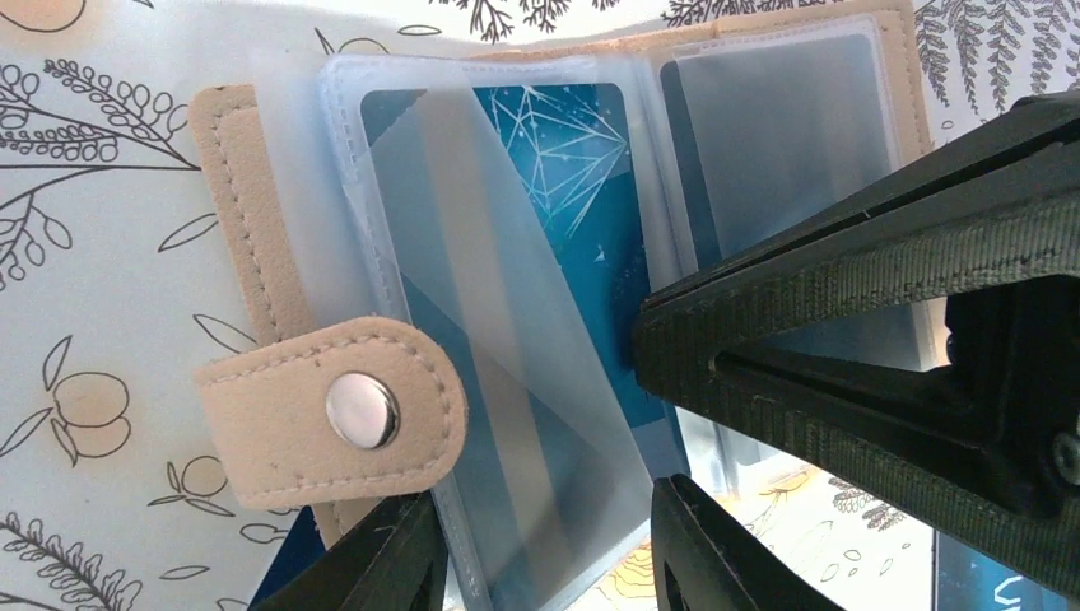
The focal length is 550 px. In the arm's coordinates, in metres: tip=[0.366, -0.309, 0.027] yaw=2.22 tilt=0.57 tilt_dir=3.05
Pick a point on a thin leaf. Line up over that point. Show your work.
Thin leaf: pixel (54, 362)
Spot straight below the gripper: (544, 495)
Offset right in the picture ≈ -0.074 m
Offset up in the picture ≈ 0.028 m
Picture right, in the arm's axes = (cos(yaw), sin(yaw)) = (cos(2.22), sin(2.22)) = (-0.605, 0.797)
Picture up, in the arm's axes = (-sin(yaw), cos(yaw)) = (-0.797, -0.605)
Move = offset right × picture right + offset up × picture up = -0.074 × (-0.605, 0.797) + 0.028 × (-0.797, -0.605) = (0.022, -0.076) m
New position = tip + move = (0.366, -0.309) + (0.022, -0.076) = (0.388, -0.385) m
Distance to move = √(0.022² + (-0.076)²) = 0.079 m
Lined up to begin with (within 0.02 m)? 0.079 ≥ 0.02, so no
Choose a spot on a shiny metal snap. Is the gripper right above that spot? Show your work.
Shiny metal snap: pixel (362, 404)
Spot straight below the gripper: (544, 495)
Offset right in the picture ≈ -0.032 m
Offset up in the picture ≈ 0.024 m
Picture right, in the arm's axes = (cos(yaw), sin(yaw)) = (cos(2.22), sin(2.22)) = (-0.605, 0.797)
Picture up, in the arm's axes = (-sin(yaw), cos(yaw)) = (-0.797, -0.605)
Move = offset right × picture right + offset up × picture up = -0.032 × (-0.605, 0.797) + 0.024 × (-0.797, -0.605) = (0.000, -0.040) m
New position = tip + move = (0.366, -0.309) + (0.000, -0.040) = (0.366, -0.349) m
Distance to move = √(0.000² + (-0.040)²) = 0.040 m
Lined up (within 0.02 m)? 0.040 ≥ 0.02, so no
